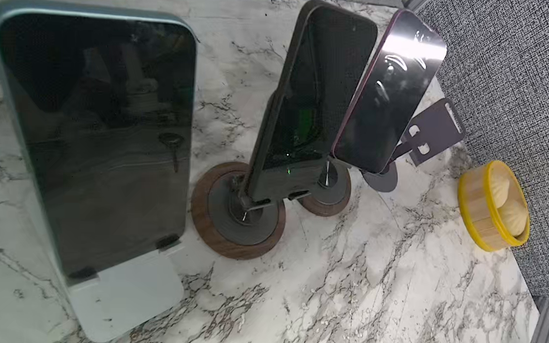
Q: how far away is the point at (467, 9) from the point at (540, 307)
Use centimeters.
A: 65.0
Q: Estimate the distance from the camera to the point at (103, 184). Use centimeters.
A: 19.7
Q: is the point at (417, 230) behind the point at (225, 199) depth-wise
Write 1 for yes and 0 for no.
A: 1
Q: i need the depth for the point at (467, 9)
Use centimeters.
A: 65.6
